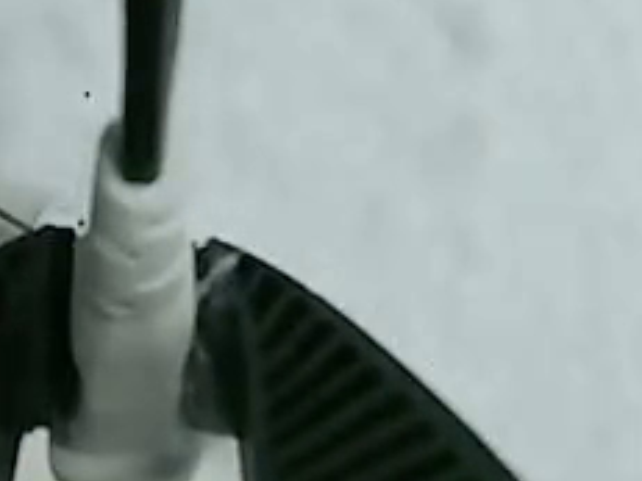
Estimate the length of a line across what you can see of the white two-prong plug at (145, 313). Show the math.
Actual size ≈ 1.2 cm
Edges: (71, 304), (192, 320)
Size in pixels = √((192 - 71)² + (320 - 304)²) = 122 px
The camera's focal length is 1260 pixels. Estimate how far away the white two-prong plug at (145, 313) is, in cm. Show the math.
Depth = focal length × actual size / size in pixels = 1260 × 1.2 / 122 = 12.4 cm
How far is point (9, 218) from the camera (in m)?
0.202
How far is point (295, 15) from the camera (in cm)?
20.5
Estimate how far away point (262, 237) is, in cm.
20.1
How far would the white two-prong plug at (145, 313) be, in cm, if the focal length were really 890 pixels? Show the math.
Depth = focal length × actual size / size in pixels = 890 × 1.2 / 122 = 8.8 cm
